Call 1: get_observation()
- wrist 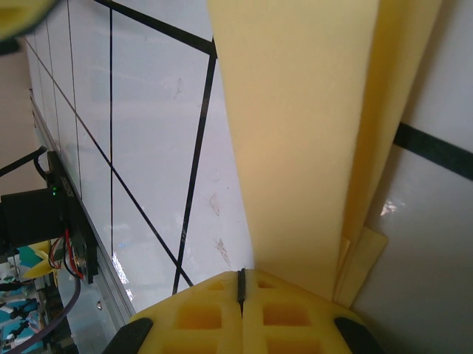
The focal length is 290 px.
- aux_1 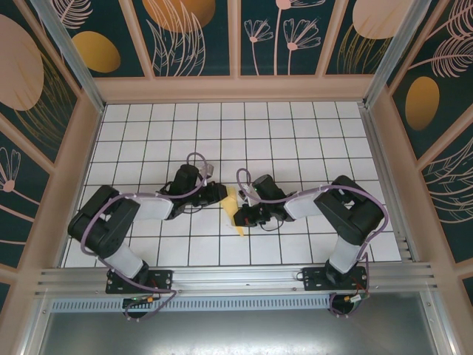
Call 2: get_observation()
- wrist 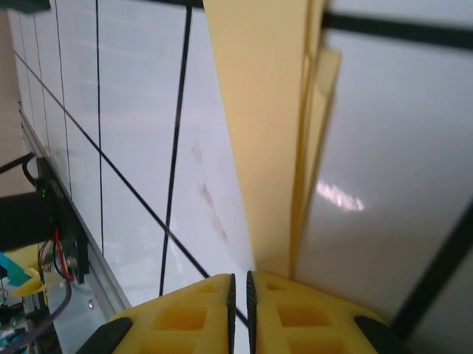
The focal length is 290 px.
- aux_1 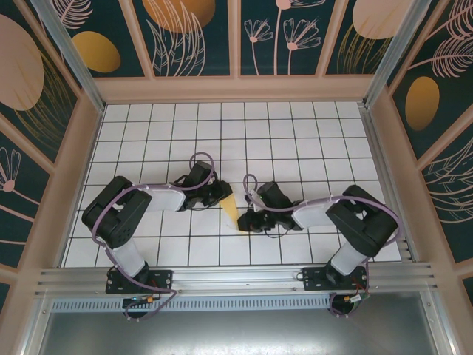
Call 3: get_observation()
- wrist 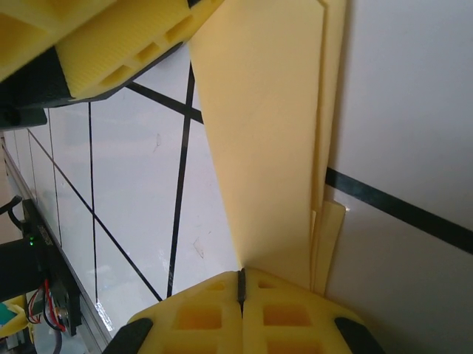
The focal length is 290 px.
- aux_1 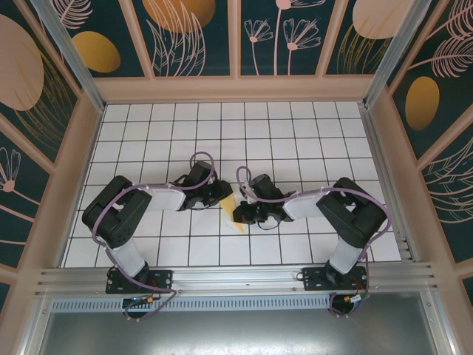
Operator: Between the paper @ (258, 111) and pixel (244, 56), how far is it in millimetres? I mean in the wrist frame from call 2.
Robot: 16
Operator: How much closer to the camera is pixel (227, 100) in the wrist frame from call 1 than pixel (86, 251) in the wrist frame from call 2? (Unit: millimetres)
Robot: 212
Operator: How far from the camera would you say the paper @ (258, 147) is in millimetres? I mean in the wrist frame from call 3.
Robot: 80
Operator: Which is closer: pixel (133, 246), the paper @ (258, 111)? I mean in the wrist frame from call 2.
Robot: paper @ (258, 111)
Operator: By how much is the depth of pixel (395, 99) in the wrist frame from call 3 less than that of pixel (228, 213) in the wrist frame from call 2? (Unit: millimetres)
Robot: 49
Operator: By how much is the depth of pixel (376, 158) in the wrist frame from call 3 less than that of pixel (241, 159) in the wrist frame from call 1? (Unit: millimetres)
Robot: 22
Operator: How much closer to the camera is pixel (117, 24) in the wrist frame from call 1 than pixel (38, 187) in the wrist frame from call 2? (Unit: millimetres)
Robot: 233
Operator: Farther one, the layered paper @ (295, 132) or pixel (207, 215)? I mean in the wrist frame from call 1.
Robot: pixel (207, 215)
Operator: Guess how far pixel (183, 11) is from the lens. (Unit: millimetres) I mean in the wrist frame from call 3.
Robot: 71
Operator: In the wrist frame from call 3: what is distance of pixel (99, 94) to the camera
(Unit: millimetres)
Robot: 87
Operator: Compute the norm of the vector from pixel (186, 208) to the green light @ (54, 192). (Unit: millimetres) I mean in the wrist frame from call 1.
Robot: 287
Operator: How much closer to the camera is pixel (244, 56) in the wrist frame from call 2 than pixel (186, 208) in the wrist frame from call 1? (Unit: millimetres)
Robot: 45
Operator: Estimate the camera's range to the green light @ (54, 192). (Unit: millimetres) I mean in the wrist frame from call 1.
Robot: 339
